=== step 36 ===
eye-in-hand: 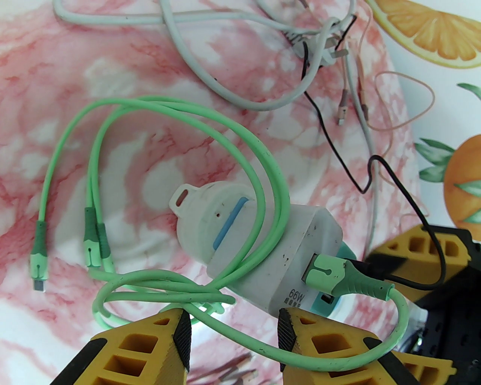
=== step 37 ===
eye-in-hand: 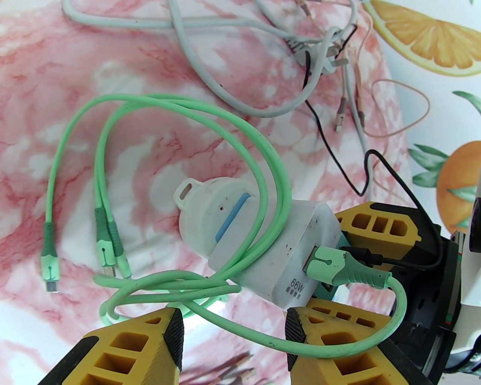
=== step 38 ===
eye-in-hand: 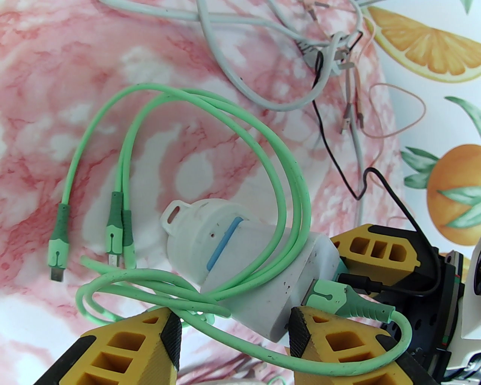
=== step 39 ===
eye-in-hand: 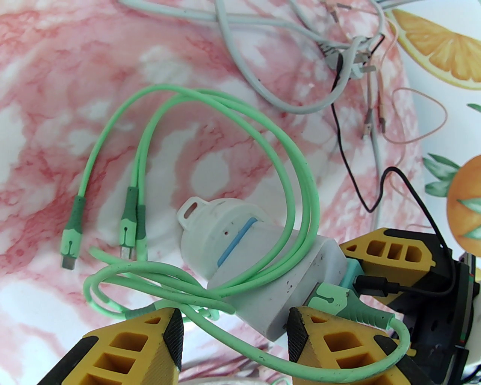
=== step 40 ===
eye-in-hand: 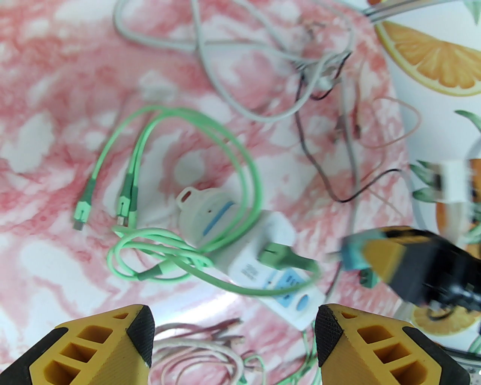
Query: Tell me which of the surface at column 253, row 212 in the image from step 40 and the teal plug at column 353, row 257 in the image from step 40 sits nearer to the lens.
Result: surface at column 253, row 212 in the image from step 40
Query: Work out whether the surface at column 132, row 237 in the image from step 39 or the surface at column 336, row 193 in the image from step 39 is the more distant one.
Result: surface at column 336, row 193 in the image from step 39
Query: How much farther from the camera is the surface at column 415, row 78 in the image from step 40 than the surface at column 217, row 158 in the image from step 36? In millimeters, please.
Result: 250
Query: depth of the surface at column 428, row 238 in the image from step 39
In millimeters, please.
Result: 106
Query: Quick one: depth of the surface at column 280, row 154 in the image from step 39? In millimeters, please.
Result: 185
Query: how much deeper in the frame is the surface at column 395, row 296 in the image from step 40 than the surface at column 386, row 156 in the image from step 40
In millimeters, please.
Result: 76
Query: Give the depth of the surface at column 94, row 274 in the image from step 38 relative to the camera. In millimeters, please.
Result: 114
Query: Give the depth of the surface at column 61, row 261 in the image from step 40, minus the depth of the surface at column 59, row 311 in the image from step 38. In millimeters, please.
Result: 53
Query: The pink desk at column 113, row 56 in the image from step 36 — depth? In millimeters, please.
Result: 123
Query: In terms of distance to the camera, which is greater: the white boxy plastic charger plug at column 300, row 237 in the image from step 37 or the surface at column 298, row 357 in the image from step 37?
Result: white boxy plastic charger plug at column 300, row 237 in the image from step 37
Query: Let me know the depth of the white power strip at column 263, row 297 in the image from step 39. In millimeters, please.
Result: 94
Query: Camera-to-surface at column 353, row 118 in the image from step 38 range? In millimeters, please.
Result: 290
